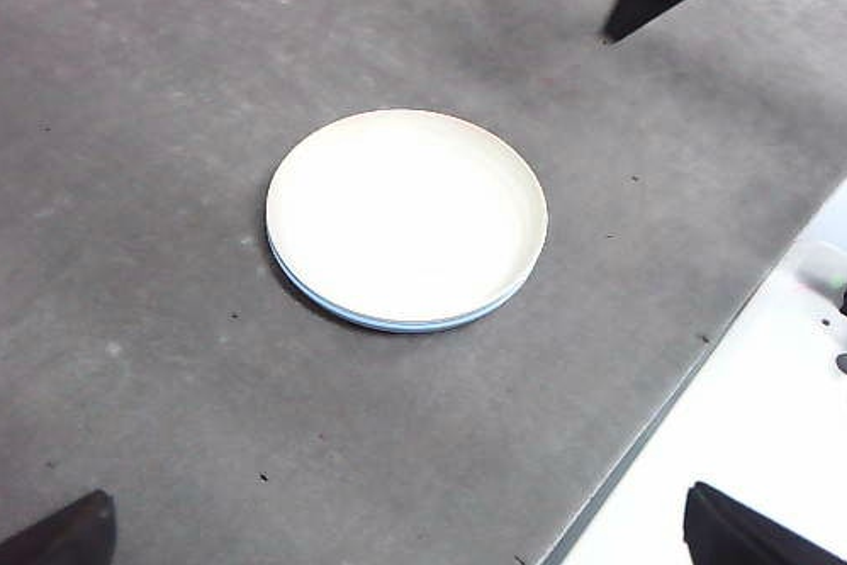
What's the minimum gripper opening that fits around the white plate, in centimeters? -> 20.5 cm
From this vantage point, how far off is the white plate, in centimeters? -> 57.3 cm
